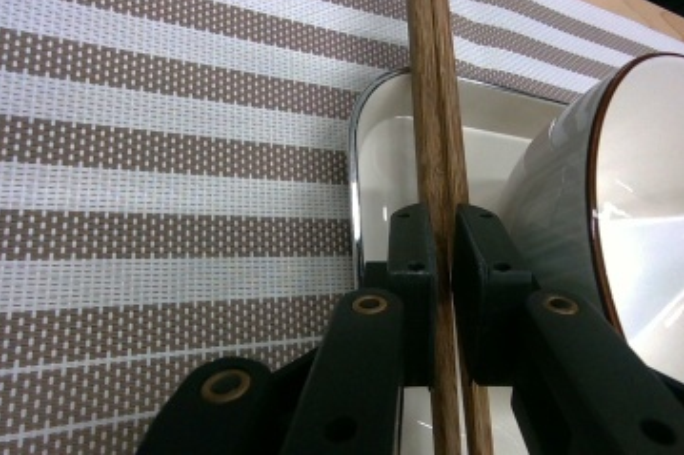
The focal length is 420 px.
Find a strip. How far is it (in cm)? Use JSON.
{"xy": [40, 286], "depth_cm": 9.0}
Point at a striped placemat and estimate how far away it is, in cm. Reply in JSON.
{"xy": [176, 98], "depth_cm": 11.3}
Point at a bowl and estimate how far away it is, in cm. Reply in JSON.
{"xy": [652, 212], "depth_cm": 13.5}
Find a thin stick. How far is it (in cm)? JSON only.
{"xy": [437, 115], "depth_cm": 11.1}
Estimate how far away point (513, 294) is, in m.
0.076
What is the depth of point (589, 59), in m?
0.208
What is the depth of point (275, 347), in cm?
10.9
